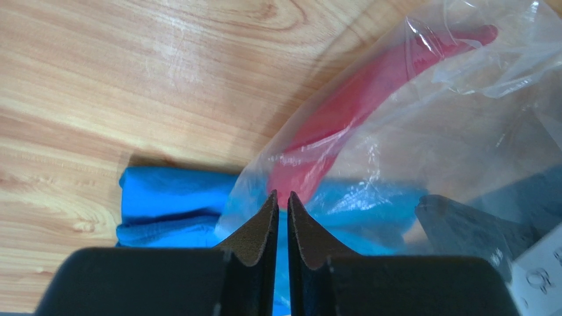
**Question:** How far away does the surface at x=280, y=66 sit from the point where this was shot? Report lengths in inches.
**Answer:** 6.3

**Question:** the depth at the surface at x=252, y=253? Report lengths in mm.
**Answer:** 73

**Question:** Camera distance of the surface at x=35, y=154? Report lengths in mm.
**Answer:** 175

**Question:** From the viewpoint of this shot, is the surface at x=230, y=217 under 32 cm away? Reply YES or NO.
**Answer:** YES

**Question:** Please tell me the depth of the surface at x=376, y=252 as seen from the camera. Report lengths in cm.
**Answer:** 24.0

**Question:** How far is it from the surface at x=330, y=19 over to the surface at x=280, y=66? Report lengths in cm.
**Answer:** 3.5

